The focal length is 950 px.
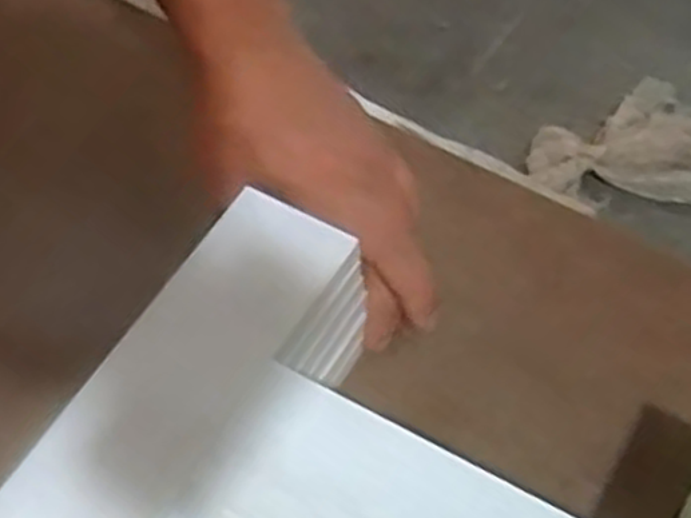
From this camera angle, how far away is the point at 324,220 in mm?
426

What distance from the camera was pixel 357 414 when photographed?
0.374 metres

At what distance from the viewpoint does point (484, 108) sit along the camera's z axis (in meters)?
0.747

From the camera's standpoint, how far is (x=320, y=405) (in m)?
0.377

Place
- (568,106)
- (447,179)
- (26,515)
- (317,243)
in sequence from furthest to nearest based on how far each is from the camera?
(568,106) > (447,179) > (317,243) > (26,515)

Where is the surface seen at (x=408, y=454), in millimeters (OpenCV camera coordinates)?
(25, 76, 365)

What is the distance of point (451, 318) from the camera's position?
50.2 cm

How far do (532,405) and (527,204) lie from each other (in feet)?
0.411

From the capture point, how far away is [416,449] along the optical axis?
36.5 centimetres

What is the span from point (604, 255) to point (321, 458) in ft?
0.754

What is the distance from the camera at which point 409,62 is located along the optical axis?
781 mm

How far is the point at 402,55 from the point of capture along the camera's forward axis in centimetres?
78.4

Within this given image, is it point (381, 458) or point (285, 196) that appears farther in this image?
point (285, 196)

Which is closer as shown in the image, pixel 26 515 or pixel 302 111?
pixel 26 515

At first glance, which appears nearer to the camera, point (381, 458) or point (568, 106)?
point (381, 458)

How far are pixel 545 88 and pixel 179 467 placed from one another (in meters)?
0.484

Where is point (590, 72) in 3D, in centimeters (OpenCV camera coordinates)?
(19.4, -14.7, 74.5)

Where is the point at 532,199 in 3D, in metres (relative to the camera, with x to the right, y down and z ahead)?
(0.108, -0.034, 0.543)

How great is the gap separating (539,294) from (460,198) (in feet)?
0.251

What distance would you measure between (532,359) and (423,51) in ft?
1.211

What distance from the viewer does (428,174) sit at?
554 millimetres

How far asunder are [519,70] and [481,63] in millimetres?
30

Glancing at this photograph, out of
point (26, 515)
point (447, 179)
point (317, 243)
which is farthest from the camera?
point (447, 179)
